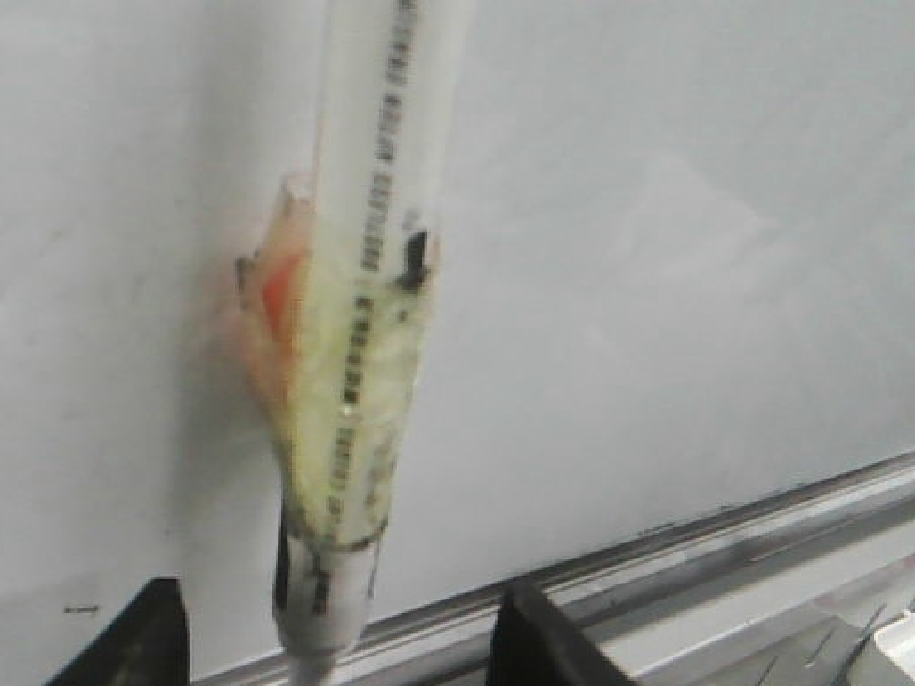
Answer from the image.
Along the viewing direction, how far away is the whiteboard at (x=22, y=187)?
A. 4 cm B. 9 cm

B.

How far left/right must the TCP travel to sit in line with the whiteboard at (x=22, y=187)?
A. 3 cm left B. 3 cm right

A.

